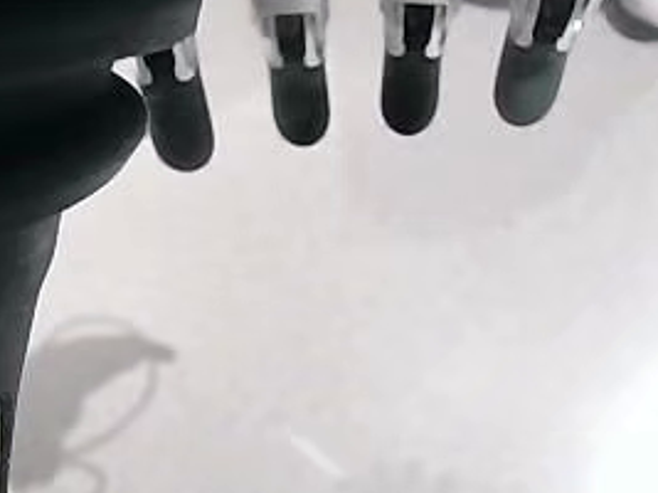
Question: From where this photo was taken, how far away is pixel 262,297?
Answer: roughly 61.4 cm

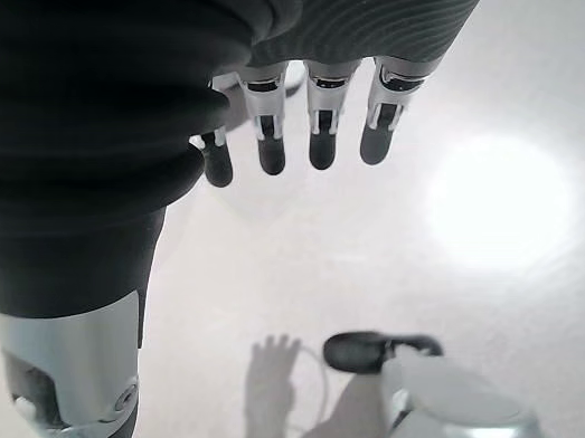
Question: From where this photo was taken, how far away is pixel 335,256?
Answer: roughly 60.6 cm

